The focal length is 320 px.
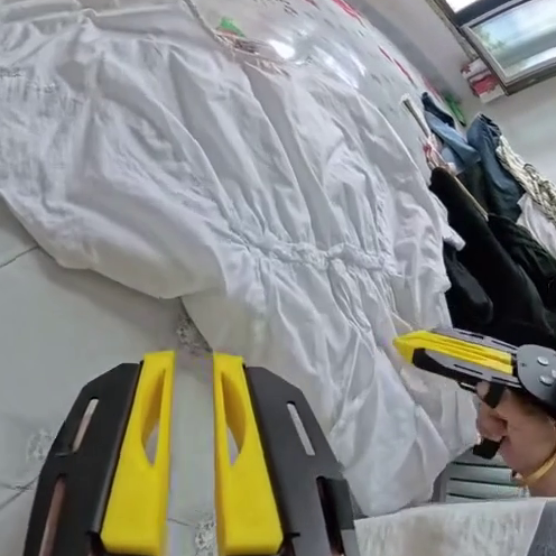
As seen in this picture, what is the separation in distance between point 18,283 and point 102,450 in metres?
0.142

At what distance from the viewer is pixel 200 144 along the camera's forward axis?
0.277 metres

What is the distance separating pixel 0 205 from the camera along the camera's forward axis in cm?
15.0

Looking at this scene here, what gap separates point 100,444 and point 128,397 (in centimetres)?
2.0

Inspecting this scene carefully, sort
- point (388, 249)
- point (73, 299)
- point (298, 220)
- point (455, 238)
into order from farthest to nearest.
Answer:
point (455, 238), point (388, 249), point (298, 220), point (73, 299)

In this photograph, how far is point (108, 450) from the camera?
2.48 inches

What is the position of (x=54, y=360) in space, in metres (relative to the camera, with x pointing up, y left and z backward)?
(-0.042, 0.126, -0.144)

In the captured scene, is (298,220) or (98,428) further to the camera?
(298,220)

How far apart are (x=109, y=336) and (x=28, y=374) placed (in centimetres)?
5.5

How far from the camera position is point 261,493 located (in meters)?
0.063

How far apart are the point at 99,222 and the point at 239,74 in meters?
0.294

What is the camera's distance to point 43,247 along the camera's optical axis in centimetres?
16.1

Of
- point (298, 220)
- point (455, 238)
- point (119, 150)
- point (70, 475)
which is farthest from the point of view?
point (455, 238)

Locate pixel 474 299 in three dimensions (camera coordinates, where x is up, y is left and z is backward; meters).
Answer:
(-0.020, -0.354, -0.524)

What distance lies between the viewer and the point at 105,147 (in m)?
0.214

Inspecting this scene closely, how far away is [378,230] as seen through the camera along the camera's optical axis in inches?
17.26

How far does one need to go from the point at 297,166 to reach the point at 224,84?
0.416 ft

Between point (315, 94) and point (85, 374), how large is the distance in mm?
512

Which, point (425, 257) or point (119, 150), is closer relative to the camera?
point (119, 150)

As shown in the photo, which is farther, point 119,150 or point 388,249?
point 388,249

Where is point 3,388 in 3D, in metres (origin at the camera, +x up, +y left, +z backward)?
(-0.053, 0.147, -0.119)

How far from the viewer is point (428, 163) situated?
78.6 cm

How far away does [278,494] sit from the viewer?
6.3 cm
